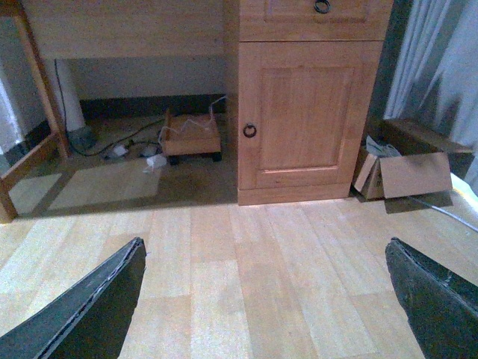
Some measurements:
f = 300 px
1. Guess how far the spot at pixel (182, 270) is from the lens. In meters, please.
0.799 m from the camera.
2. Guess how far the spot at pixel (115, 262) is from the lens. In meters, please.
0.084 m from the camera.
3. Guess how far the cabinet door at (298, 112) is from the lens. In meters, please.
0.898 m from the camera.
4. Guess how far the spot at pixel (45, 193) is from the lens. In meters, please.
1.142 m from the camera.
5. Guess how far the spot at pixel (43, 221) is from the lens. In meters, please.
0.989 m from the camera.
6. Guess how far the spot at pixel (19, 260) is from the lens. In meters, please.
0.838 m from the camera.
